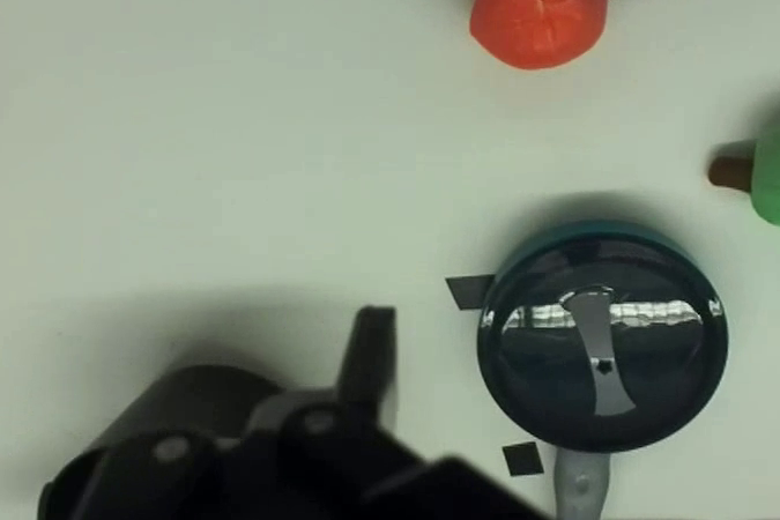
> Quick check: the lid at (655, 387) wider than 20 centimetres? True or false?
False.
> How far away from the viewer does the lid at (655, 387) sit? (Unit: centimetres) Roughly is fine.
Roughly 39 centimetres.
